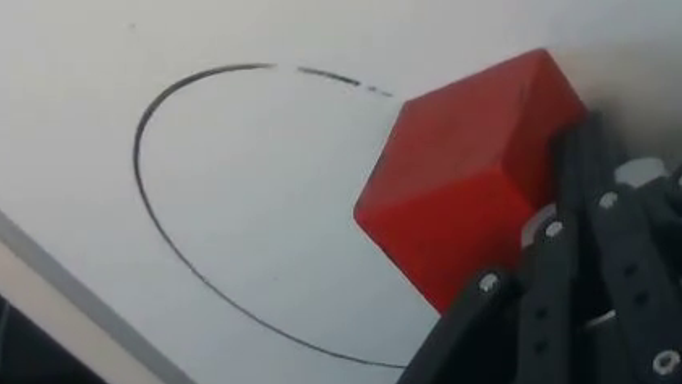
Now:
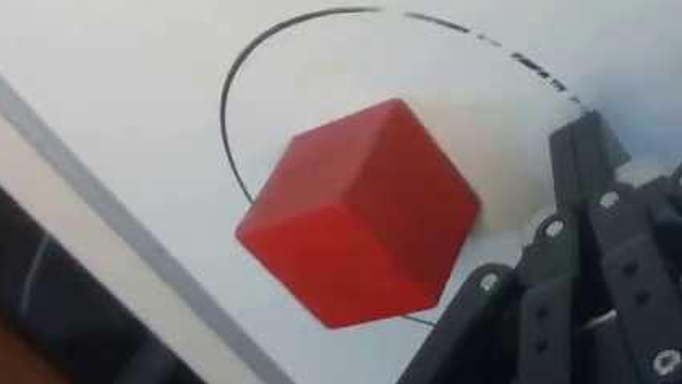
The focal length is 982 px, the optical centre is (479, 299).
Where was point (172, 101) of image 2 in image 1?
[87, 159]
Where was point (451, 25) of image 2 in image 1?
[342, 78]
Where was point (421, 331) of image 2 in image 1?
[358, 373]
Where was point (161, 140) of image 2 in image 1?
[81, 197]
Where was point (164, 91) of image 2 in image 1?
[78, 150]
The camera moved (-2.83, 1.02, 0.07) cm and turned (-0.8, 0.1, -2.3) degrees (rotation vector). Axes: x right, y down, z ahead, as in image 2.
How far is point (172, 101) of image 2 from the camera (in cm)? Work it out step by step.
Match in image 1: (87, 159)
Lens distortion: small
Corrected for the turn = (87, 159) rotated by (0.8, -0.1, 2.3) degrees = (90, 129)
Disparity in x = 90 - 172 = -82 px
Pixels from centre = 90 - 479 = -389 px
Depth = (focal length * move right - pixels from centre * move ahead) / disparity = (982 * (-2.83) - (-389) * 0.07) / (-82) = (-2779.06 - (-27.23)) / (-82) = -2751.83 / (-82) = 33.6 cm
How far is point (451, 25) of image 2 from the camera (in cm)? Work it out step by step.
Match in image 1: (342, 78)
Lens distortion: small
Corrected for the turn = (342, 78) rotated by (0.8, -0.1, 2.3) degrees = (349, 58)
Disparity in x = 349 - 451 = -102 px
Pixels from centre = 349 - 479 = -130 px
Depth = (focal length * move right - pixels from centre * move ahead) / disparity = (982 * (-2.83) - (-130) * 0.07) / (-102) = (-2779.06 - (-9.1)) / (-102) = -2769.96 / (-102) = 27.2 cm
